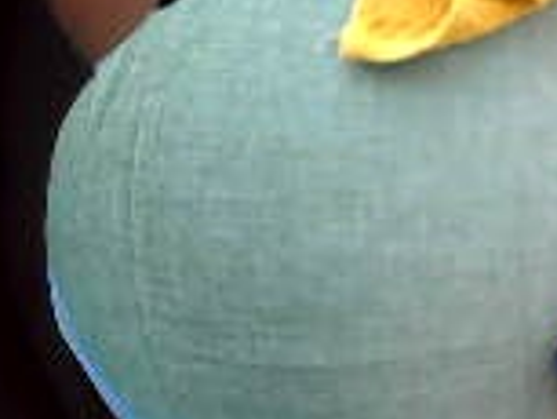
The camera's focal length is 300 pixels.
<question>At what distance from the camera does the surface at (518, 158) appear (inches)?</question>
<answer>4 inches</answer>
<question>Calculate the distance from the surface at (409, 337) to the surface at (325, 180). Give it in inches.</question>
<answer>3 inches</answer>
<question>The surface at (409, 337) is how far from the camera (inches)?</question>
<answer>4 inches</answer>
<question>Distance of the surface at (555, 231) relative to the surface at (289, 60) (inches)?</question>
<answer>6 inches</answer>
